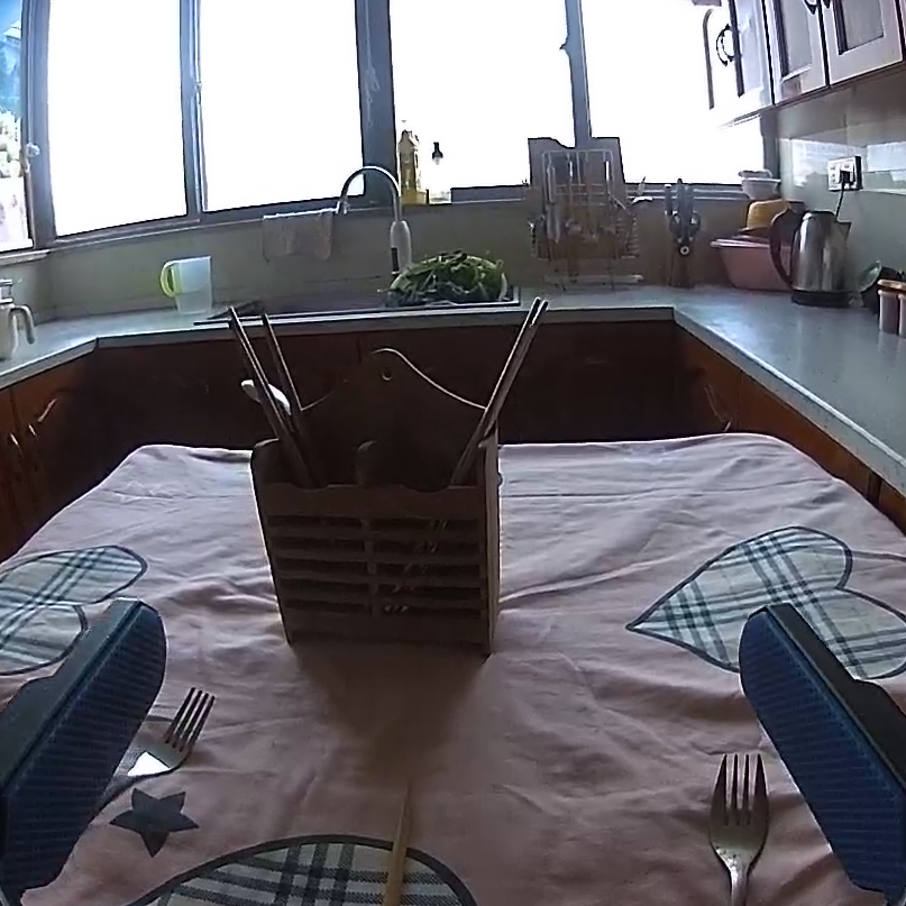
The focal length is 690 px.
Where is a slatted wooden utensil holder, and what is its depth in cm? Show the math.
Pixel: (380, 558)
Endpoints: (375, 353), (375, 640)
Span in the image = 640 − 353 = 287 px
True span ≈ 18.9 cm
Distance from the camera = focal length × true span / span in the image = 690 × 18.9 / 287 = 45.4 cm
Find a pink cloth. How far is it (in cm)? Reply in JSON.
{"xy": [560, 761], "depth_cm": 31.8}
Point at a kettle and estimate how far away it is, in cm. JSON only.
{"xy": [816, 239], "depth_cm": 139.8}
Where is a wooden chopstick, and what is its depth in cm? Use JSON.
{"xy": [399, 852], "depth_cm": 26.4}
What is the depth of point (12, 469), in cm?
127.9
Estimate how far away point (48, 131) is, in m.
2.191
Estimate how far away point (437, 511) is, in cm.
40.1
